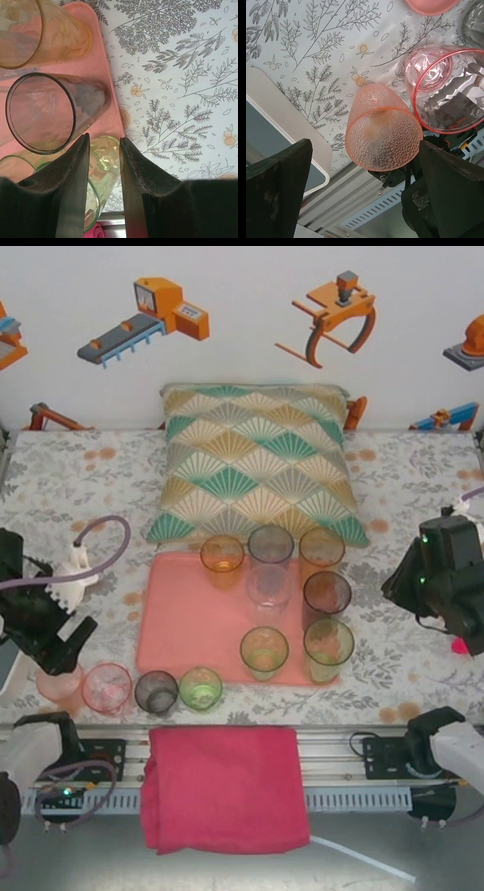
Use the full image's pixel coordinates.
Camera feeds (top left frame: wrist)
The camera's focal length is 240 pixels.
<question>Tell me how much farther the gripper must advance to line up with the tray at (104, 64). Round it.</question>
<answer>Approx. 19 centimeters</answer>
